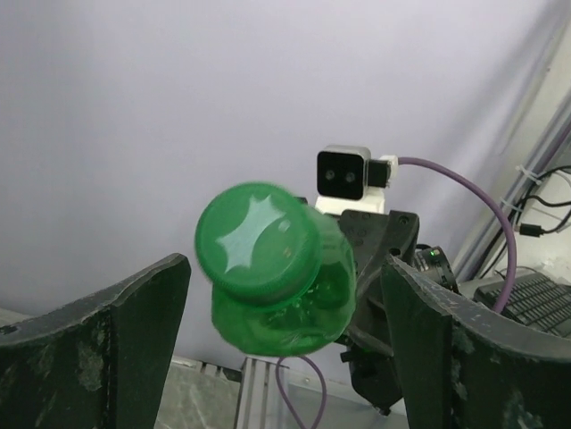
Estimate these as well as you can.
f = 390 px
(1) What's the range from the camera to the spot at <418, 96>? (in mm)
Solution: 588
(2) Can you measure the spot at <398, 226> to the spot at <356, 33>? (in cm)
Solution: 38.6
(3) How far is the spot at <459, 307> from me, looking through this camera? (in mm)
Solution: 91
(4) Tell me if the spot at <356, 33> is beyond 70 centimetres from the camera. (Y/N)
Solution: N
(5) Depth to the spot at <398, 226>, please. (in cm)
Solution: 27.8
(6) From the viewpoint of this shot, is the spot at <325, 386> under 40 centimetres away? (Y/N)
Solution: N
